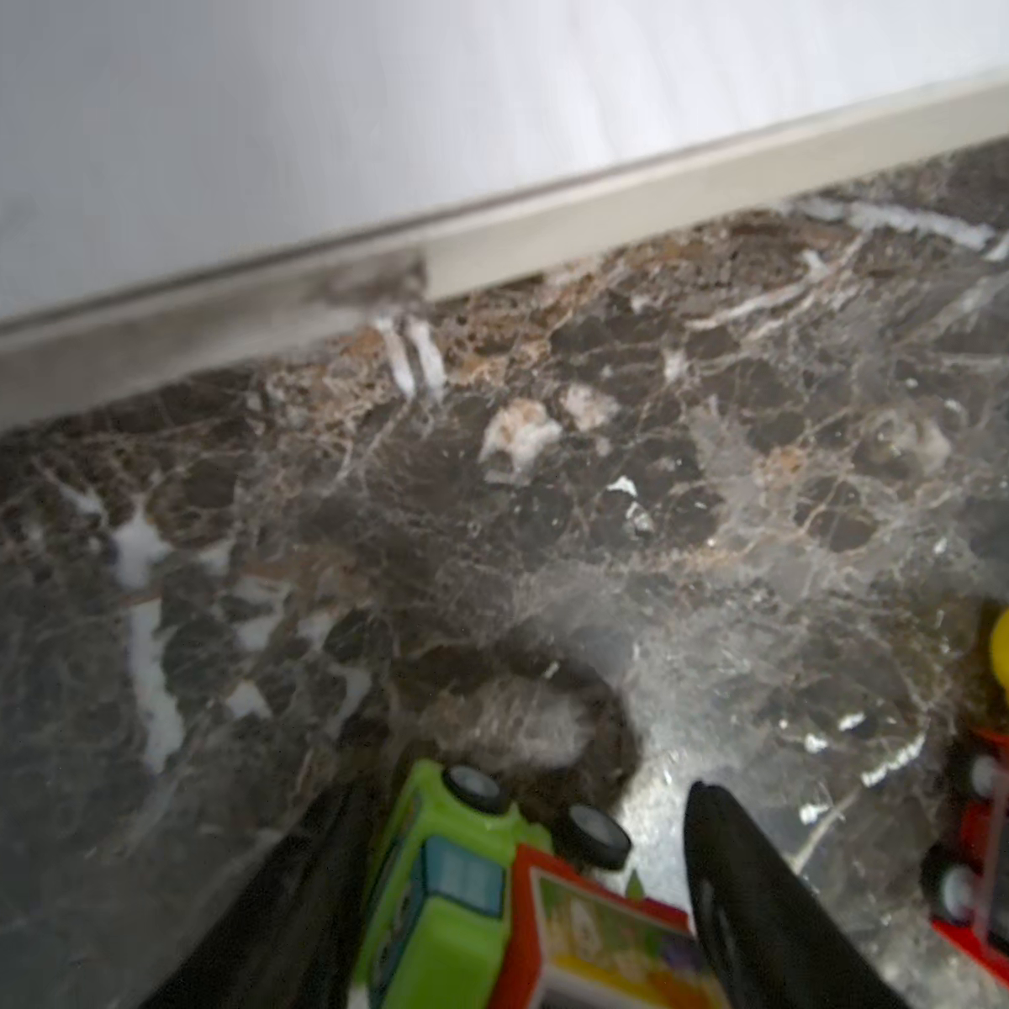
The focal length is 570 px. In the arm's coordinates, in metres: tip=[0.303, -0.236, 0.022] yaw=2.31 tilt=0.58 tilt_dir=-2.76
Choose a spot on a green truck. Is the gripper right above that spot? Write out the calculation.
Green truck: pixel (433, 881)
Going straight down, the gripper lands at: (527, 810)
Gap right in the picture ~ -0.016 m
Gap up in the picture ~ 0.003 m
Picture right, in the arm's axes = (cos(yaw), sin(yaw)) = (cos(2.31), sin(2.31)) = (-0.674, 0.739)
Picture up, in the arm's axes = (-sin(yaw), cos(yaw)) = (-0.739, -0.674)
Move = gap right * picture right + gap up * picture up = -0.016 * (-0.674, 0.739) + 0.003 * (-0.739, -0.674) = (0.009, -0.014) m
Goal = tip + move = (0.303, -0.236) + (0.009, -0.014) = (0.312, -0.250) m
Distance to move = sqrt(0.009**2 + (-0.014)**2) = 0.017 m
Lined up (within 0.02 m)? 0.017 < 0.02, so yes
